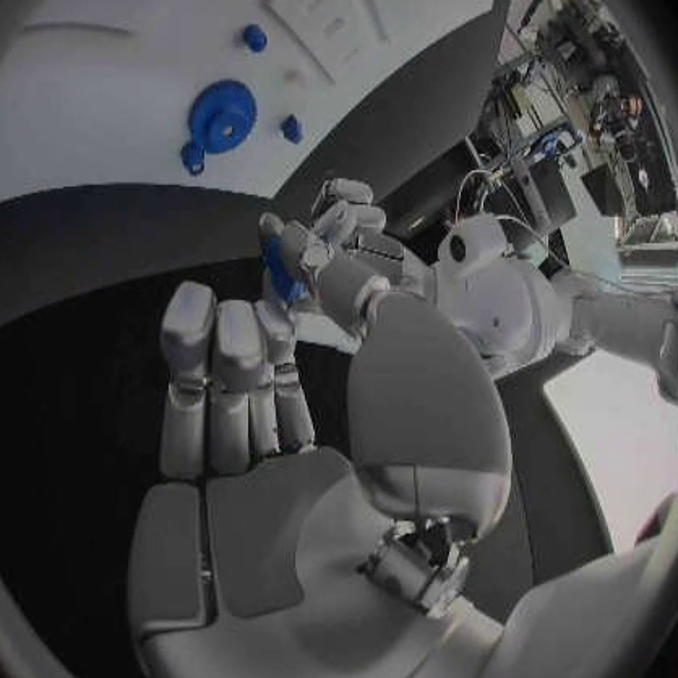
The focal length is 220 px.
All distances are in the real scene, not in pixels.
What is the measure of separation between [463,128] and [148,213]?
66.3cm

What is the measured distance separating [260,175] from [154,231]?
0.149 metres

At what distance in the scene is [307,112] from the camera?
0.187 metres

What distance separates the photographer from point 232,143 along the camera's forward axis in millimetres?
146

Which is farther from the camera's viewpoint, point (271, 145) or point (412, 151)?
point (412, 151)

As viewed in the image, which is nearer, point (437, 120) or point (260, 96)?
point (260, 96)

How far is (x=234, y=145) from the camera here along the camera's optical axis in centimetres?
15.0

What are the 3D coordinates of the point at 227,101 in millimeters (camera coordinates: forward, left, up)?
(113, 82, 146)

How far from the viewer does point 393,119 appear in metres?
0.275

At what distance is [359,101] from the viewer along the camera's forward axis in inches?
8.13

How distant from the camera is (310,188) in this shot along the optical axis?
0.355 metres

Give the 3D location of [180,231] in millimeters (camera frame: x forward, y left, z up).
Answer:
(232, 213, 117)

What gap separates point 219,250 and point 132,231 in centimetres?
19.0

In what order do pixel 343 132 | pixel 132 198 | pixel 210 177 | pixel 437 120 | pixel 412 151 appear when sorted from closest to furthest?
pixel 132 198, pixel 210 177, pixel 343 132, pixel 437 120, pixel 412 151

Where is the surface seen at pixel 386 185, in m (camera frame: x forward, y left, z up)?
(0.548, -0.141, 0.341)

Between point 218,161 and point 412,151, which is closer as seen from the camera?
point 218,161

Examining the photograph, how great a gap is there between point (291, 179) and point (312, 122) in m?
0.100

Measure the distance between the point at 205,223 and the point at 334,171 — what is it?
233 mm

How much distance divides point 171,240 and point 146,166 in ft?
0.431

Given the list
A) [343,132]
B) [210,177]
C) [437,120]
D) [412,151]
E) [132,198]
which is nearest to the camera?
[132,198]

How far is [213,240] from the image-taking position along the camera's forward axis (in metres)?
0.310

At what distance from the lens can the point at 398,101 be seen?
0.783 ft

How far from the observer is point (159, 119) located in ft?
0.308
